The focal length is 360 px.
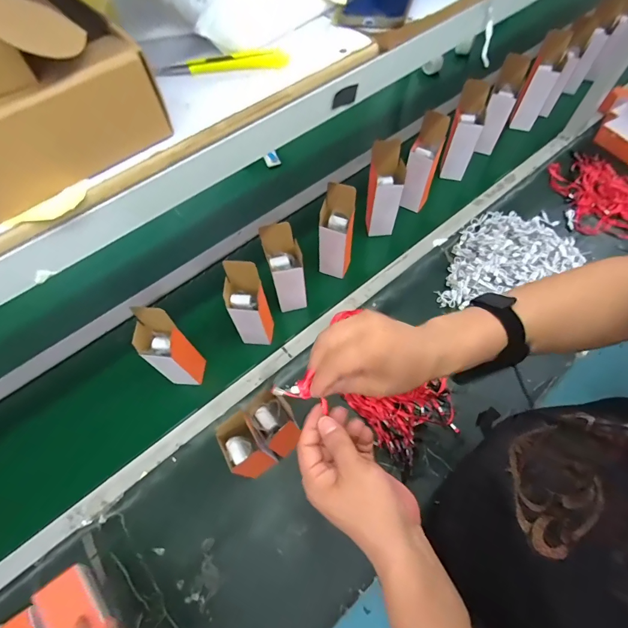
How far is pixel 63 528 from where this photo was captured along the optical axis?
0.655 metres

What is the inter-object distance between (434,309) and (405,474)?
1.247ft

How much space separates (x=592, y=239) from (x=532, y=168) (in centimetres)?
27.7

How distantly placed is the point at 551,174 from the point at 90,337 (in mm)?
1296

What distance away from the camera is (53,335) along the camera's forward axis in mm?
1069

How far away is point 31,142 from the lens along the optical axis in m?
0.283

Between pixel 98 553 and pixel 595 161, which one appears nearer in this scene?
pixel 98 553

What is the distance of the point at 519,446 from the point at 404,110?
1.465 m

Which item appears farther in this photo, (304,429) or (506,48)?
(506,48)

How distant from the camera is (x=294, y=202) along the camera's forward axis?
108.5cm

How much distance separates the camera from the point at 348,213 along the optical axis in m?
0.756

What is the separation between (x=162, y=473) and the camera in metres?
0.693

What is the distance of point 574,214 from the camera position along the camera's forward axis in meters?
0.928

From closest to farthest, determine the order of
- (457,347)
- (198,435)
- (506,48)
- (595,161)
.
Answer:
1. (457,347)
2. (198,435)
3. (595,161)
4. (506,48)

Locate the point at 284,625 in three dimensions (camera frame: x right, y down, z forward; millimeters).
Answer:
(-49, 511, 585)

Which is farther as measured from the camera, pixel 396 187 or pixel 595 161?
pixel 595 161

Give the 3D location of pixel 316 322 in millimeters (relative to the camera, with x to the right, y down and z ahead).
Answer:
(6, 21, 851)

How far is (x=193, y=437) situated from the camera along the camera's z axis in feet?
2.384

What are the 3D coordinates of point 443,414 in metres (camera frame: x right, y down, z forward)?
(0.260, 0.202, 0.718)

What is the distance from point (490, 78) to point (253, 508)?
4.823 ft

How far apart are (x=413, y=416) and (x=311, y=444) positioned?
419mm

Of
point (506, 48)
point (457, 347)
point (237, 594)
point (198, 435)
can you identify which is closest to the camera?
point (457, 347)

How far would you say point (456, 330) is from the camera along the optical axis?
13.83 inches
